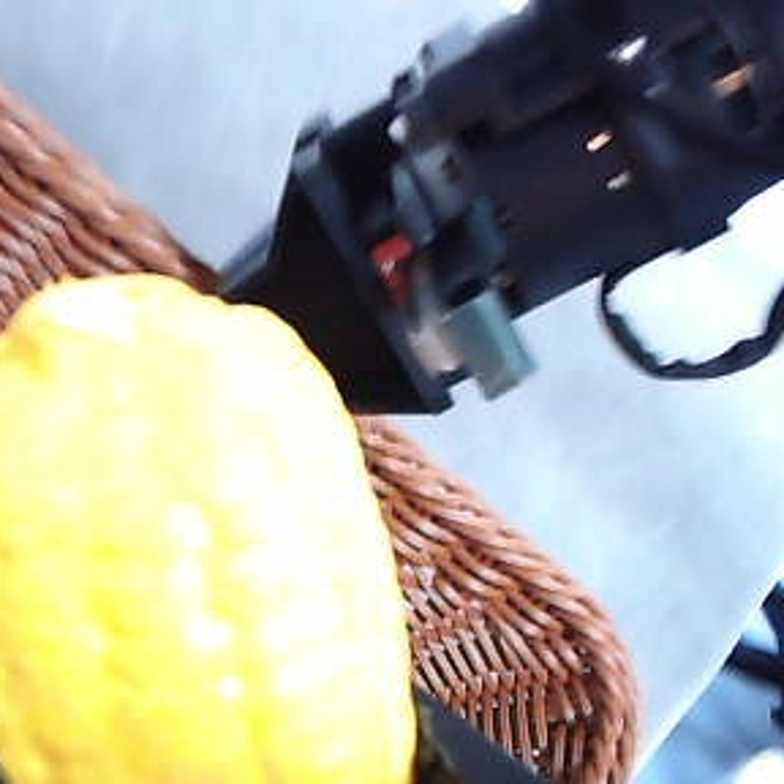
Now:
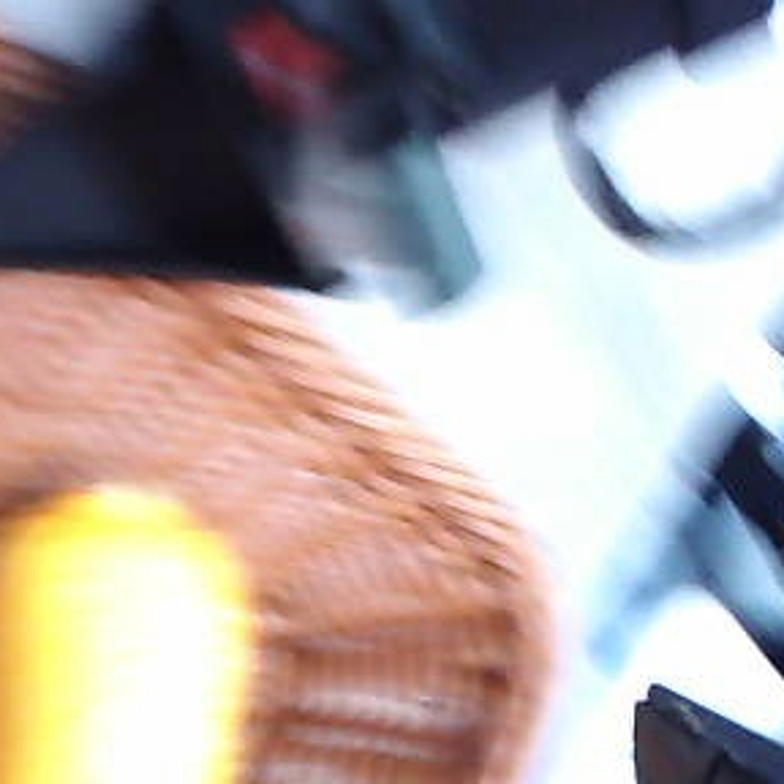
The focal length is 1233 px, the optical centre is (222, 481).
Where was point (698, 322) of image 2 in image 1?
[740, 501]
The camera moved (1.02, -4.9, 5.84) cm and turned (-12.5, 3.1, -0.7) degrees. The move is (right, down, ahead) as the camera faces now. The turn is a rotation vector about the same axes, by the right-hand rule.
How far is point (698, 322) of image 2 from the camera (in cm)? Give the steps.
Match in image 1: (740, 501)
Lens distortion: small
Without the rotation = (740, 501) rotated by (12.5, -3.1, 0.7) degrees = (674, 237)
Disparity in y = 237 - 322 = -85 px
Pixels from centre = 237 - 481 = -244 px
Depth = (focal length * move down - pixels from centre * move ahead) / disparity = (1233 * (-4.9) - (-244) * 5.84) / (-85) = (-6041.7 - (-1424.96)) / (-85) = -4616.74 / (-85) = 54.3 cm
